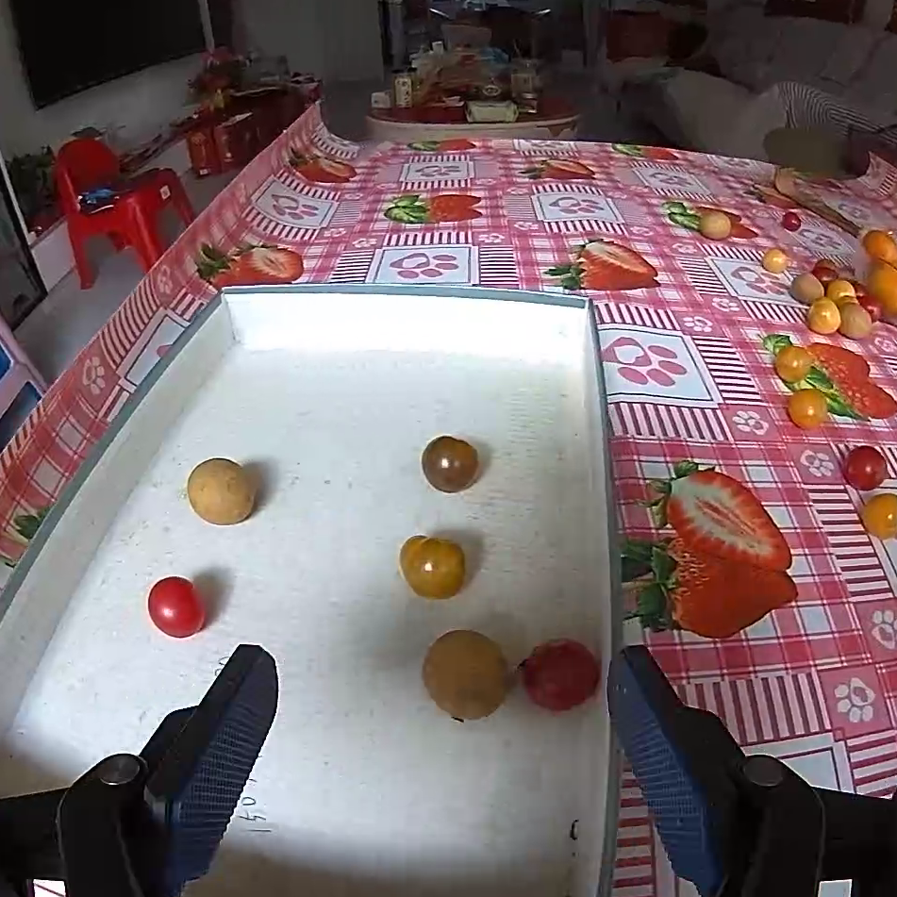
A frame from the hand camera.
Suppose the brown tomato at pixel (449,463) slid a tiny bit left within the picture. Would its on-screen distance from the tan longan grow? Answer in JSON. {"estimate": "no"}
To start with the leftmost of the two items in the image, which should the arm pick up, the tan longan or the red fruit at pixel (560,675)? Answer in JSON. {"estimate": "the tan longan"}
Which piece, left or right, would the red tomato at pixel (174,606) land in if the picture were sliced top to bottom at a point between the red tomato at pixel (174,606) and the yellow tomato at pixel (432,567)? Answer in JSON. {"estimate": "left"}
